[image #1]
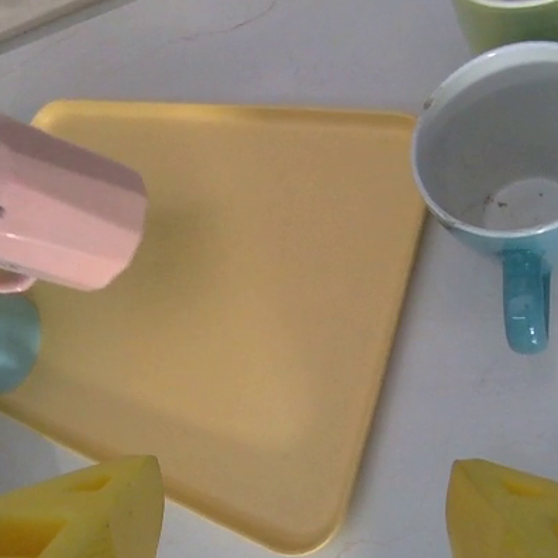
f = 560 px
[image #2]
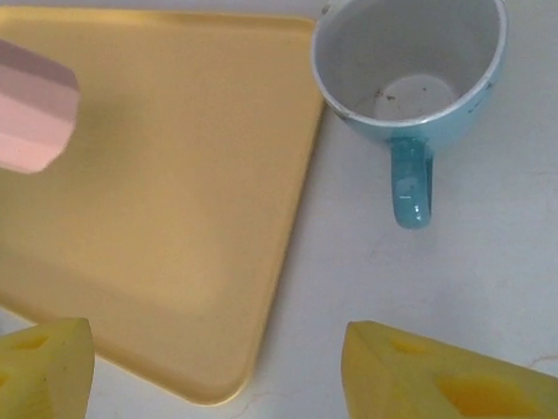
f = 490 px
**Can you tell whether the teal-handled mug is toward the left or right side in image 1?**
right

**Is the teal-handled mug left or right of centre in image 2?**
right

